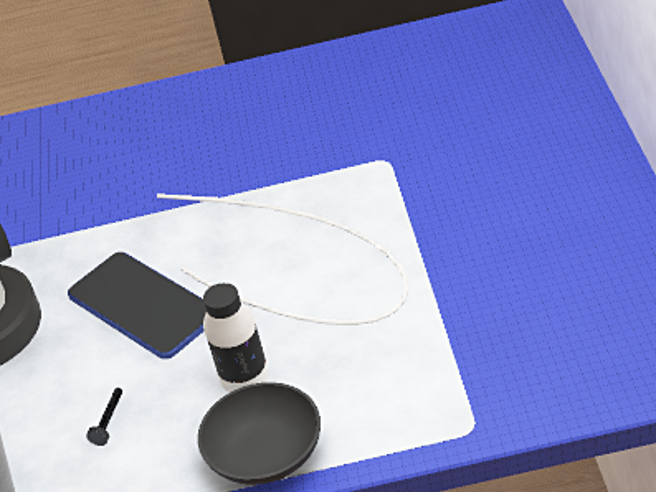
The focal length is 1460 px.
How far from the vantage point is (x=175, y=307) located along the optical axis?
1353 millimetres

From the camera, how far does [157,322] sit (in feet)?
4.40

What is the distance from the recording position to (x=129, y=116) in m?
1.61

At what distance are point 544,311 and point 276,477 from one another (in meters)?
0.29

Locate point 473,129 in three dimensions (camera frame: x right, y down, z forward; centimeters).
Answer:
(14.9, -11.9, 149.1)

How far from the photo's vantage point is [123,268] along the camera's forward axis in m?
1.41

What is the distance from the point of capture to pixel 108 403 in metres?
1.27

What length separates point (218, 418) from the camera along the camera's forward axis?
4.029 ft

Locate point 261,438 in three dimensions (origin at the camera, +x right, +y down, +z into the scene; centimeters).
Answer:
(-5.5, 16.1, 122.4)

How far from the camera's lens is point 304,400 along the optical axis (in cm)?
121.9

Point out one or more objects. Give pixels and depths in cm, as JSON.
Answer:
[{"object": "bolt", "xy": [99, 430], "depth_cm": 124.2}, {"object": "phone", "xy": [141, 304], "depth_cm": 136.4}]

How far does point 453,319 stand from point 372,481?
0.19 metres

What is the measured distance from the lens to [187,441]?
1.24 metres
